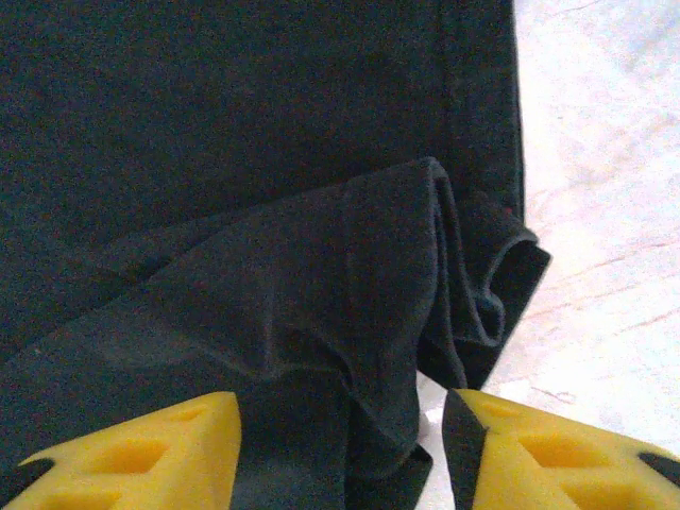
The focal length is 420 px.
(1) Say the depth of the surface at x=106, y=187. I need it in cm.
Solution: Roughly 17.6 centimetres
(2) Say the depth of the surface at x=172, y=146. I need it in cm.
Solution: Roughly 16.7 centimetres
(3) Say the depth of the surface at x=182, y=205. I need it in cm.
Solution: Roughly 17.1 centimetres
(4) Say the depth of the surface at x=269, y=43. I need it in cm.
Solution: Roughly 15.4 centimetres
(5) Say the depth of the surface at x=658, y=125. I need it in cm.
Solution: Roughly 13.9 centimetres
